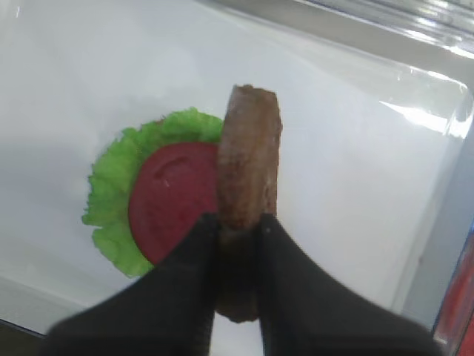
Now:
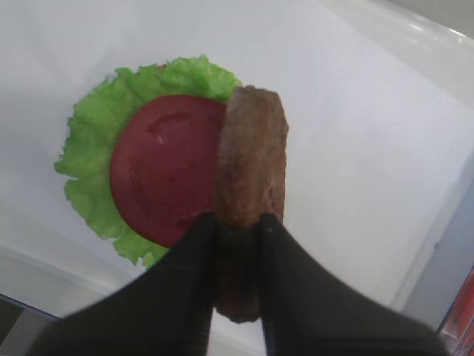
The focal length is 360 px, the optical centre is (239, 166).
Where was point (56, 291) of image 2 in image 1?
hidden
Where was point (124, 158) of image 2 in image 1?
[138, 204]
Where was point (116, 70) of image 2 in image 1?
[123, 131]
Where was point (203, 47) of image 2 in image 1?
[193, 101]
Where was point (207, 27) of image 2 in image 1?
[195, 80]
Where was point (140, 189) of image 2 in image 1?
[155, 228]
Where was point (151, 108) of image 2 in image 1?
[155, 158]
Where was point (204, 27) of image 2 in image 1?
[192, 81]
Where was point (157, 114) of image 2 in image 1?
[161, 162]
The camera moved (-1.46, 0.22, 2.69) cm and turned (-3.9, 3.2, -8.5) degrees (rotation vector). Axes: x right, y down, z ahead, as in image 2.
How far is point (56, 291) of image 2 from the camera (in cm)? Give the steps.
Match in image 1: hidden, so can't triangulate
Estimated depth: about 23.0 cm
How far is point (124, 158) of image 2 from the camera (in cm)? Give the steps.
Match in image 1: (138, 204)
Lens distortion: small
Without the rotation = (138, 204) rotated by (3.9, -3.2, 8.5) degrees = (114, 163)
Shift in x = 114 - 124 = -10 px
Pixels from centre = 114 - 239 = -125 px
Depth = (focal length * move right - pixels from centre * move ahead) / shift = (360 * (-1.46) - (-125) * 2.69) / (-10) = (-525.6 - (-336.25)) / (-10) = -189.35 / (-10) = 18.9 cm
